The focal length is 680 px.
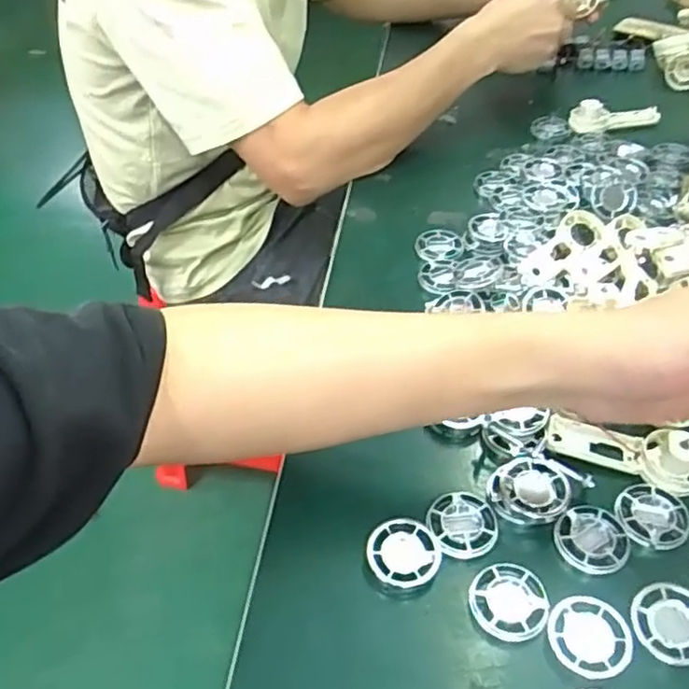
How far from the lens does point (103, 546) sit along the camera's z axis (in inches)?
49.42

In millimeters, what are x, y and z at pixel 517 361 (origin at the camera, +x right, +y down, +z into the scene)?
(84, 8, 328)

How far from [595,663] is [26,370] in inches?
11.48

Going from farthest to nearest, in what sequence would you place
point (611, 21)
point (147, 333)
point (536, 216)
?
point (611, 21) → point (536, 216) → point (147, 333)

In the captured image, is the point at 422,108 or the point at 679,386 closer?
the point at 679,386

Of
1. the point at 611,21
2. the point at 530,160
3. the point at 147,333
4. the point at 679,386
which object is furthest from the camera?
the point at 611,21

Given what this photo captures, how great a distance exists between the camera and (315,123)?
62.4cm

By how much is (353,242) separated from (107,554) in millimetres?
907

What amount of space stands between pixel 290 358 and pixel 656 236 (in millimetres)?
311

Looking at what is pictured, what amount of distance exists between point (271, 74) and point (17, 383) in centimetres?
43.4

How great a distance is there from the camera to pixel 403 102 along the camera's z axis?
2.111 feet

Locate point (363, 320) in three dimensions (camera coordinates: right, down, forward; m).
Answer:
(0.010, -0.012, 0.354)

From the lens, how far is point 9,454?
0.263 m

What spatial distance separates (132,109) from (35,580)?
871 millimetres

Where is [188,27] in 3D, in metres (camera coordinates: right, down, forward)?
(-0.140, -0.285, 0.610)

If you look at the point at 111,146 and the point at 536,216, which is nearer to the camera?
the point at 536,216

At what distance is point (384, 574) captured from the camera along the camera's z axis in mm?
364

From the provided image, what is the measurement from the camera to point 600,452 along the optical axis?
421 millimetres

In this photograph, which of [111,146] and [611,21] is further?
[611,21]

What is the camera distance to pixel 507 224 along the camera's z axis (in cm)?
56.6

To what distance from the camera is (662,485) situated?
1.315 feet

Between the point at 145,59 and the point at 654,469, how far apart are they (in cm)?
56.7

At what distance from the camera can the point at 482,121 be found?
757mm
